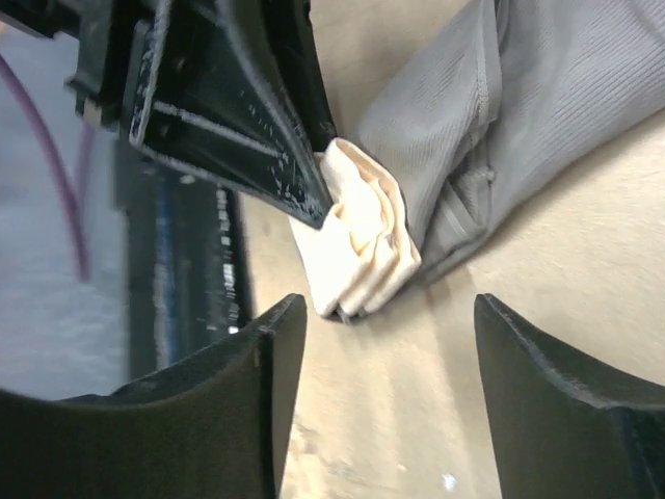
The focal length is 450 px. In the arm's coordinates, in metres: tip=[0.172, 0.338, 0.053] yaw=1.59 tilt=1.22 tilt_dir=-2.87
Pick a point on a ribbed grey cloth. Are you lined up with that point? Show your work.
Ribbed grey cloth: at (537, 77)
Spot straight below the gripper: (454, 316)
Error right in the image ~ 0.048 m
Error up in the image ~ 0.082 m
Image right, in the arm's axes = (cos(yaw), sin(yaw)) = (cos(1.59), sin(1.59)) = (-0.019, 1.000)
Image up, in the arm's axes = (-sin(yaw), cos(yaw)) = (-1.000, -0.019)
Move = error right * image right + error up * image up = 0.048 * (-0.019, 1.000) + 0.082 * (-1.000, -0.019) = (-0.083, 0.046) m
Goal = tip + move = (0.172, 0.338) + (-0.083, 0.046) = (0.089, 0.384) m
Length of the move = sqrt((-0.083)**2 + 0.046**2) = 0.095 m
Lined up (within 0.02 m)? 0.095 >= 0.02, so no
